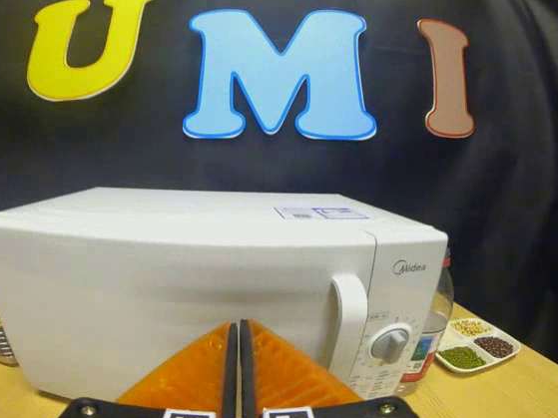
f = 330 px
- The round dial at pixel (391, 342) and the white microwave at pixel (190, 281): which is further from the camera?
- The round dial.
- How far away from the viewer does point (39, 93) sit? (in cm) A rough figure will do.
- 50 cm.
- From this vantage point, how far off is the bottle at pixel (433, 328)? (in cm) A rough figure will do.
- 29 cm.
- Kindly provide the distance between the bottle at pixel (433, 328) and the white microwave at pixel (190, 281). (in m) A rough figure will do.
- 0.25 m.
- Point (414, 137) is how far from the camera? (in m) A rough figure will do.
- 0.59 m.
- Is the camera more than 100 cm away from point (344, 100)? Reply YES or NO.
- NO.
